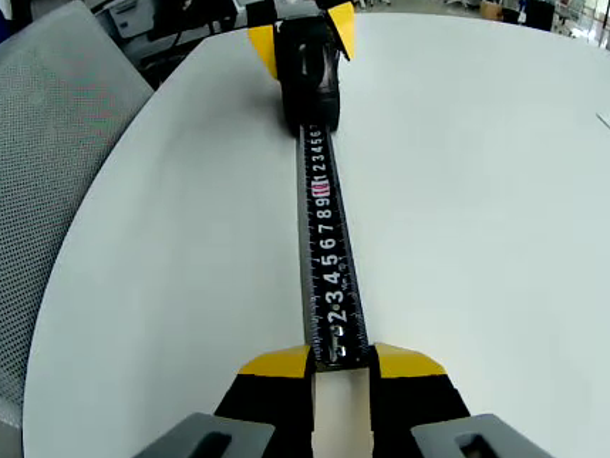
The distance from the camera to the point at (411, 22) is 17.6 inches.
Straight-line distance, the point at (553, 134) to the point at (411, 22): 15.3 inches.
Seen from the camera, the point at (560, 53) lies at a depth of 14.0 inches.
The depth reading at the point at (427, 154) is 8.1 inches.
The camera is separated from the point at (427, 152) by 8.1 inches.
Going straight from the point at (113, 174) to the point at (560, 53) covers 29.9 inches.
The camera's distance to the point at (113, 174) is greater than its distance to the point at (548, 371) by 5.8 inches.
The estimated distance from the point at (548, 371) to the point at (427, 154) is 6.7 inches.
